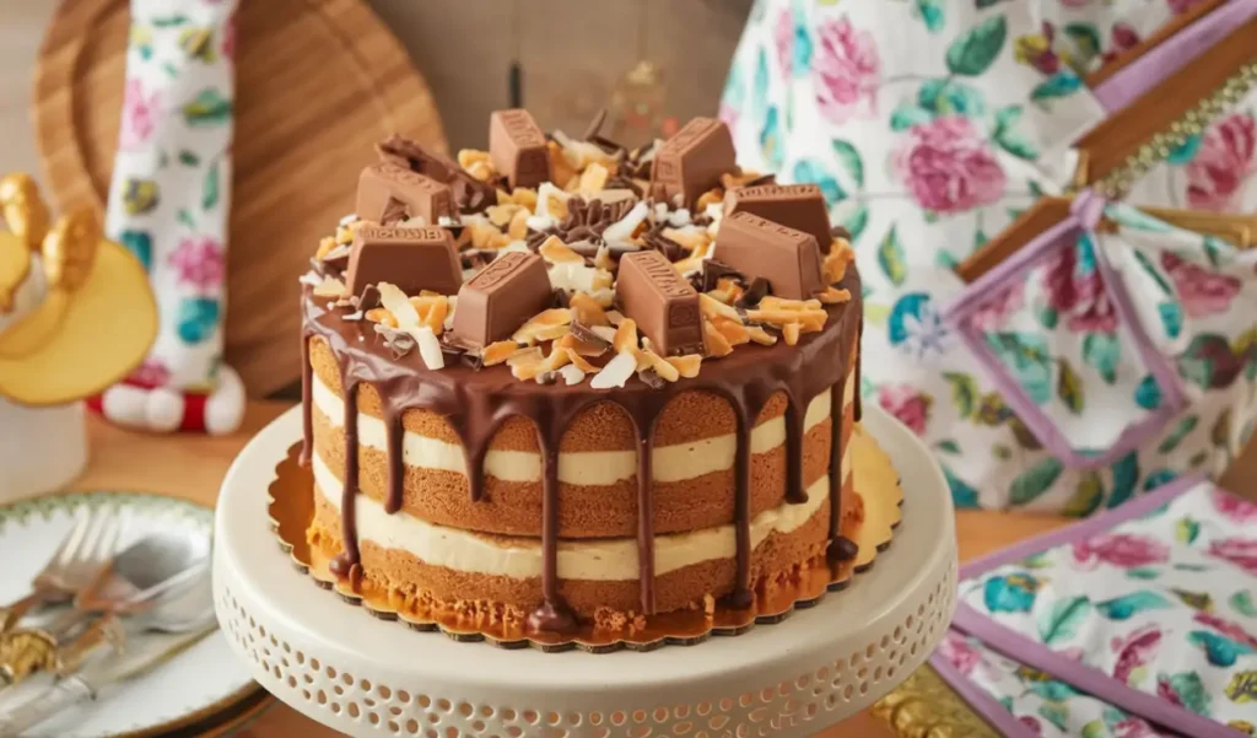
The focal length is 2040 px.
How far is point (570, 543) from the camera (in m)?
0.69
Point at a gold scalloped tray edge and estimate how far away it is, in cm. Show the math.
Position in the image: (661, 635)
Opposite edges: (298, 570), (886, 544)
Span in the image = √((886 − 298)² + (570 − 544)²) = 589 px
Real span ≈ 21.0 cm
Distance = focal length × real span ÷ span in the image = 2040 × 21.0 ÷ 589 = 72.7 cm
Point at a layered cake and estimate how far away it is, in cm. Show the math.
Position in the image: (581, 381)
Opposite edges: (306, 384), (856, 373)
Span in the image = √((856 − 306)² + (384 − 373)²) = 550 px
Real span ≈ 19.0 cm
Distance = focal length × real span ÷ span in the image = 2040 × 19.0 ÷ 550 = 70.5 cm
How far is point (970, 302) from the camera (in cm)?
93.8
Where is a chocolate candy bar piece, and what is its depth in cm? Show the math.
Position in the image: (404, 259)
Opposite edges: (350, 256), (459, 263)
Span in the image = √((459 − 350)² + (263 − 256)²) = 109 px
Real span ≈ 3.8 cm
Distance = focal length × real span ÷ span in the image = 2040 × 3.8 ÷ 109 = 71.1 cm
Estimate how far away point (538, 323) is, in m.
0.69
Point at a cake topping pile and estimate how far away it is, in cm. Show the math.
Position in the image: (581, 253)
Opposite edges: (317, 253), (852, 257)
Span in the image = √((852 − 317)² + (257 − 253)²) = 535 px
Real span ≈ 19.1 cm
Distance = focal length × real span ÷ span in the image = 2040 × 19.1 ÷ 535 = 72.8 cm
